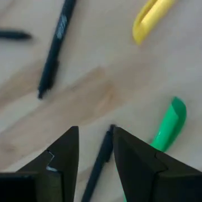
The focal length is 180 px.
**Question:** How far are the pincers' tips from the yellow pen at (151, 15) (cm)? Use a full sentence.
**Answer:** Right now, the yellow pen at (151, 15) is 12.6 cm from the gripper tips.

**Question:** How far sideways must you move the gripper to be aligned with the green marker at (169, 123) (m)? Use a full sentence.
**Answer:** The side-to-side move that centers the gripper on the green marker at (169, 123) is 0.080 m to the right.

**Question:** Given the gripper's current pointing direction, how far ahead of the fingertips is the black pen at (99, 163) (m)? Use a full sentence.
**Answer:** Ignoring sideways offset, the black pen at (99, 163) is ahead of the fingertips along the tool axis by 0.079 m.

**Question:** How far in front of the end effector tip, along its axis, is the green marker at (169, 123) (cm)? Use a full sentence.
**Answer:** In the pointing direction, the distance still to close between the jaws and the green marker at (169, 123) is 6.8 cm.

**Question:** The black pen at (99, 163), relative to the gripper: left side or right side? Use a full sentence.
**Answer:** Measured against the claw, the black pen at (99, 163) lies right.

